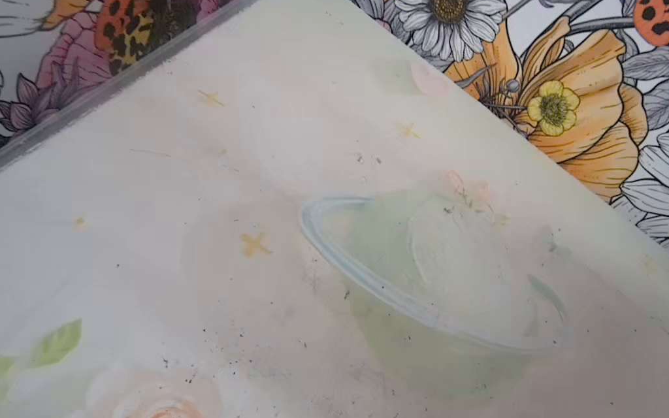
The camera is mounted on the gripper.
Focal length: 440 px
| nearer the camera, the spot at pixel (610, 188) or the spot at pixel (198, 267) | the spot at pixel (198, 267) |
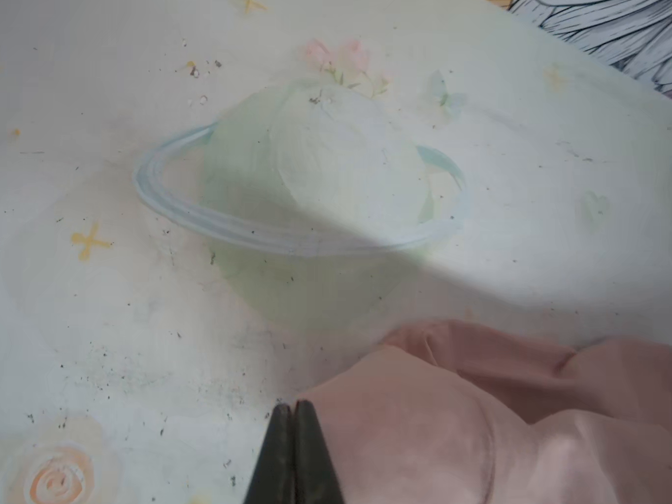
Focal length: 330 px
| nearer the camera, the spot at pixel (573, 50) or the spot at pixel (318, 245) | the spot at pixel (318, 245) |
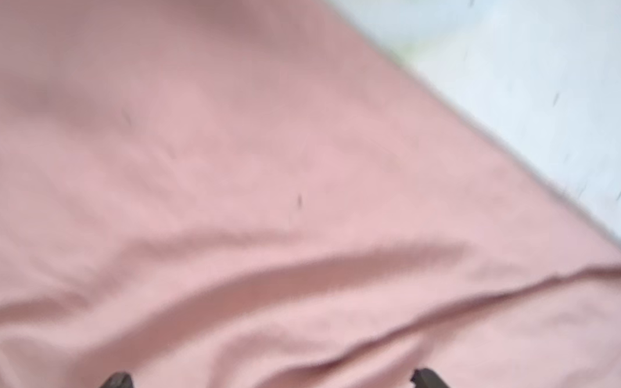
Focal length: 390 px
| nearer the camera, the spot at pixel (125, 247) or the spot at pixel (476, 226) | the spot at pixel (125, 247) |
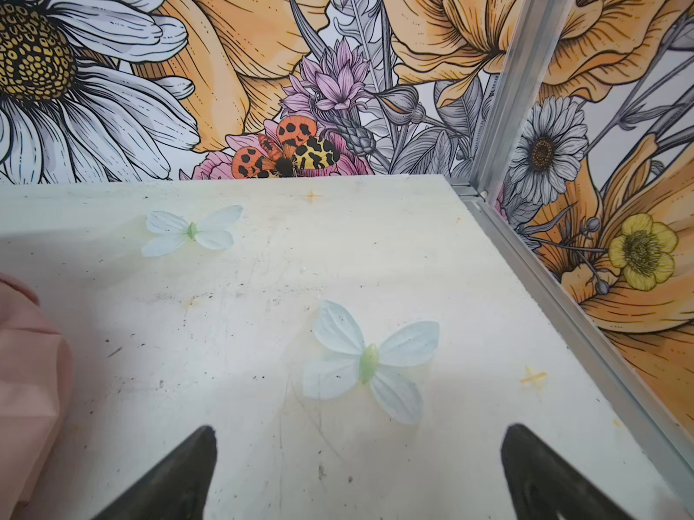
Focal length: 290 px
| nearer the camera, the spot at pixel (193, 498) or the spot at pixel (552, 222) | the spot at pixel (193, 498) |
